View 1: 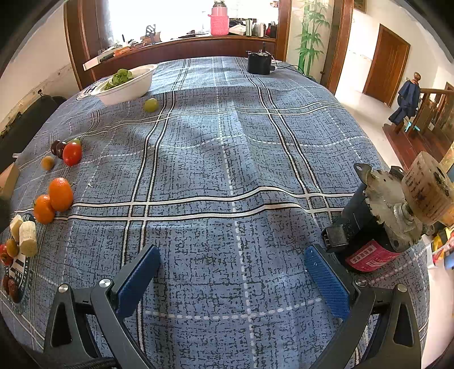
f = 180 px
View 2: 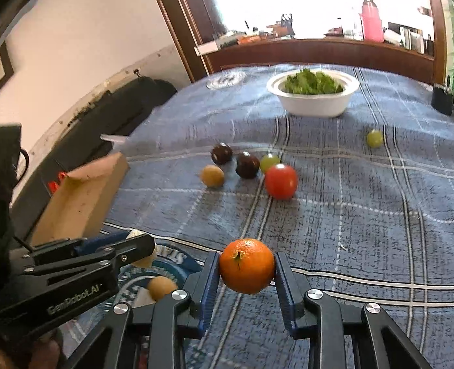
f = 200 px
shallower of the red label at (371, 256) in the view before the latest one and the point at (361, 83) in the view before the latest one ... The red label at (371, 256) in the view before the latest one.
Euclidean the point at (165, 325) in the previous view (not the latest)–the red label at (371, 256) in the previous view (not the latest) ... 137 mm.
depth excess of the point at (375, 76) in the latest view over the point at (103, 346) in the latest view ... 304 mm.
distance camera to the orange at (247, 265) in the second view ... 99 mm.
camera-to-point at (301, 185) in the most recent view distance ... 197 mm.
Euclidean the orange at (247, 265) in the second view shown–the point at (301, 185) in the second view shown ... 125 mm.
